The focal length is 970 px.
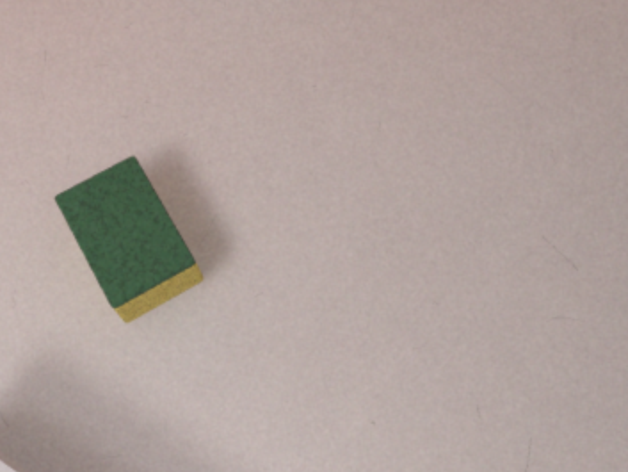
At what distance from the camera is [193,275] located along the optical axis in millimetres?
628

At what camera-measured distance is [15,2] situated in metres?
0.75

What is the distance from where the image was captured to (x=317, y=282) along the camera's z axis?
0.64 m

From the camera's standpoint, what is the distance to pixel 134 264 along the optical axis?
2.017 feet

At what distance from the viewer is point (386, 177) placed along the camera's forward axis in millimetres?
664
